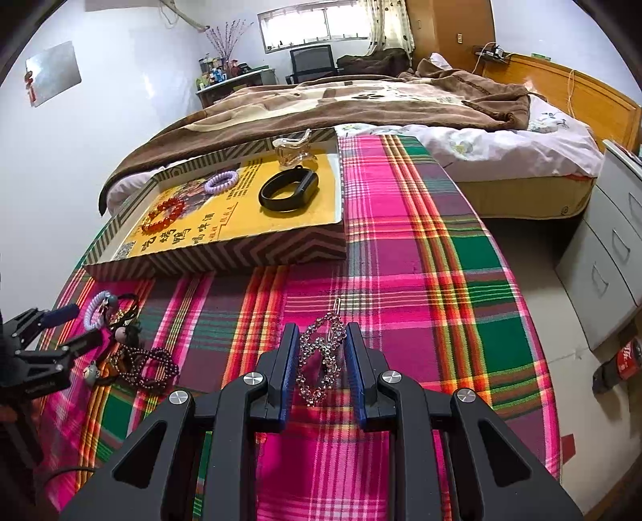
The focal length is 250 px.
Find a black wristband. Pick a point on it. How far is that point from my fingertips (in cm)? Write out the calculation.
Where the fingertips would meet: at (321, 337), depth: about 12.9 cm
Black wristband: at (306, 178), depth: about 23.7 cm
Forward = object depth - fingertip depth = 23.7 - 12.9 = 10.8 cm
Right of the fingertips: about -1.4 cm
Down from the fingertips: about -12.8 cm
Distance = sqrt(forward^2 + right^2 + down^2) = sqrt(10.8^2 + (-1.4)^2 + (-12.8)^2) = 16.8 cm
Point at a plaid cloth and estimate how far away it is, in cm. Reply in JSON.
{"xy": [424, 279], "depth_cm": 16.1}
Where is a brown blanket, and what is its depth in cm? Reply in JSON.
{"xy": [433, 96], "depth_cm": 85.9}
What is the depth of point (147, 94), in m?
1.203
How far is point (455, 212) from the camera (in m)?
0.202
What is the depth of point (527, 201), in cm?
51.6
